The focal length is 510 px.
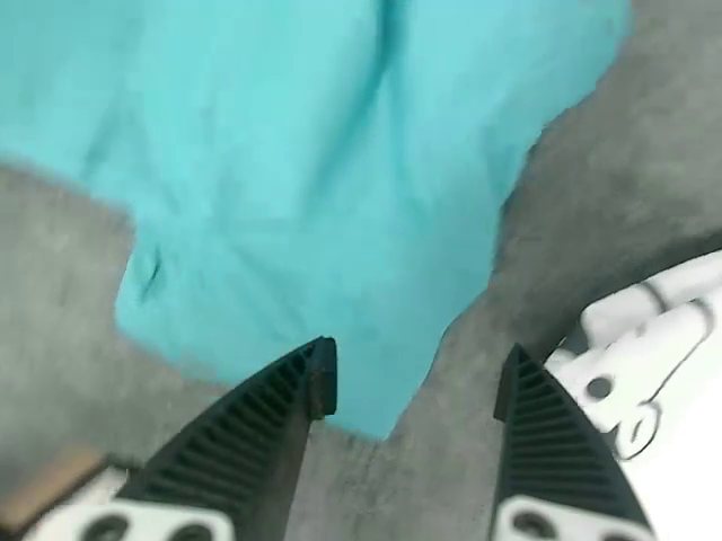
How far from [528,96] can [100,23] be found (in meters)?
0.170

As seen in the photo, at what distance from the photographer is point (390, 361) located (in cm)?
23.6

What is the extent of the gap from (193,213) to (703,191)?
0.751ft

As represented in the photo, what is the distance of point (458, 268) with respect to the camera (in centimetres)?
22.9

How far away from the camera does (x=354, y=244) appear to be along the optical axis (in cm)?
22.1

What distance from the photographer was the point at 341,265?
8.77 inches

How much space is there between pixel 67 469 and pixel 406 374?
6.26 inches

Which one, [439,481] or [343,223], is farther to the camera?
[439,481]

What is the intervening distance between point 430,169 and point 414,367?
0.091 m

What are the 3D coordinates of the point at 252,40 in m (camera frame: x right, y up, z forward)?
(-0.046, 0.090, 0.198)

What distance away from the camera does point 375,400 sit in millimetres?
238

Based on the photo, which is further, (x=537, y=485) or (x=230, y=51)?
(x=230, y=51)

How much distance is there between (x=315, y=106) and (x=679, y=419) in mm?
199

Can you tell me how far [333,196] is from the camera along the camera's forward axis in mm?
216

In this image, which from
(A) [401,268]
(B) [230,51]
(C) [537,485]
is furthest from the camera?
(A) [401,268]

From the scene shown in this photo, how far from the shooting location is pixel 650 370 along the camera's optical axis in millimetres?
201

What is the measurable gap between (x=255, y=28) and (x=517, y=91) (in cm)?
10.8

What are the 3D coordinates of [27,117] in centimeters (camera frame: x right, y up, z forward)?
(-13.3, 6.0, 19.7)

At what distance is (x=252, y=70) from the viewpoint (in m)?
0.201

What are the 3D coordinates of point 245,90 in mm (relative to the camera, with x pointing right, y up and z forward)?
(-50, 72, 202)

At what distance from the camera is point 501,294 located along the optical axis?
0.236m

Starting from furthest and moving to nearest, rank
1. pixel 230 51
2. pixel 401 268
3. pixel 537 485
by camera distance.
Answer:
pixel 401 268 → pixel 230 51 → pixel 537 485
